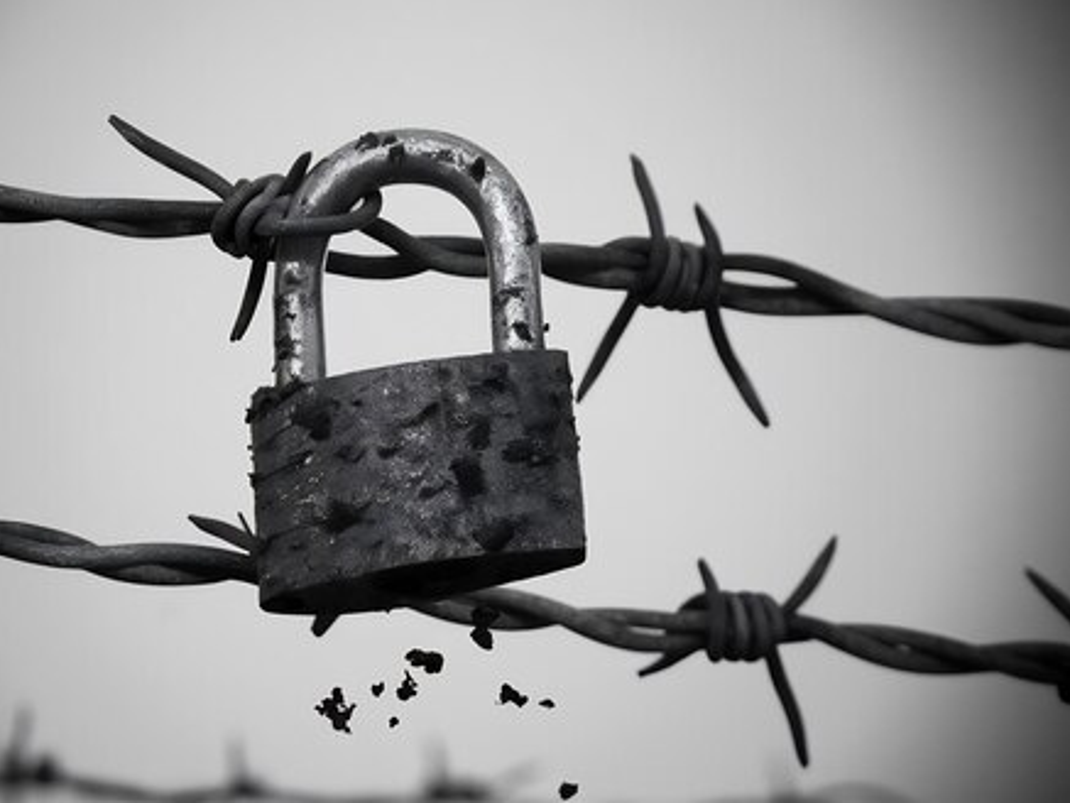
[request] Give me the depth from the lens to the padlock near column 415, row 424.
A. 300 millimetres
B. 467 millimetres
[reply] A. 300 millimetres
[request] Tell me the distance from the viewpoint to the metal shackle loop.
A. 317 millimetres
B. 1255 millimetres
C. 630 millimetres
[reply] A. 317 millimetres
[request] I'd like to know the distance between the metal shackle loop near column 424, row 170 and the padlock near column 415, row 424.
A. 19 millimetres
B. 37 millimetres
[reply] B. 37 millimetres
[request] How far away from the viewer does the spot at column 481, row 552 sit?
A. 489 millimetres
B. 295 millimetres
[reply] B. 295 millimetres
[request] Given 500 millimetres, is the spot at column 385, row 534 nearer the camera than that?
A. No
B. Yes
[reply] B. Yes
